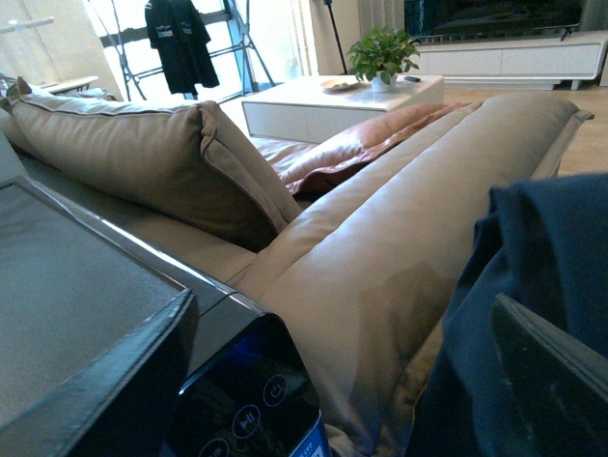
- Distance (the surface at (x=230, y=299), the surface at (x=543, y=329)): 0.186 meters
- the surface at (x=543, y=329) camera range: 0.082 meters
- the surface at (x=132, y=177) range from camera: 0.633 meters
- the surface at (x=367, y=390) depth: 0.348 meters
